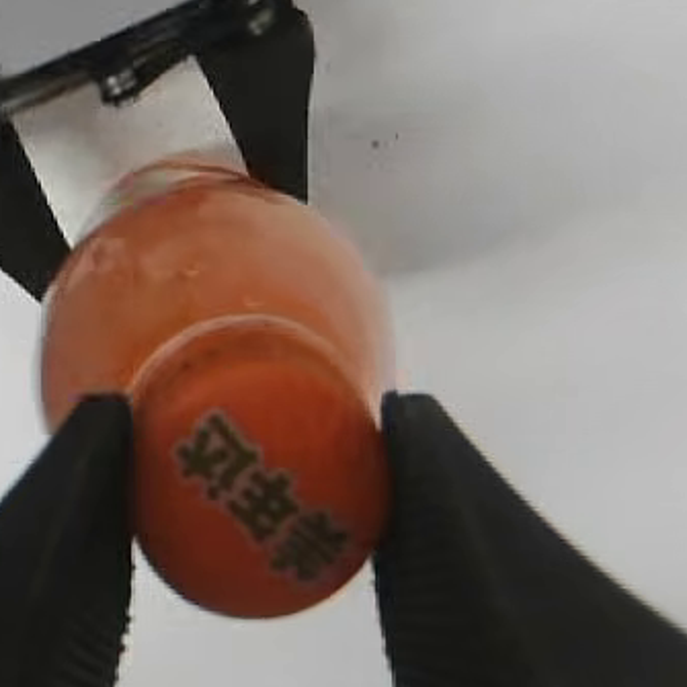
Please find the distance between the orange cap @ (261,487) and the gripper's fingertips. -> roughly 0.014 m
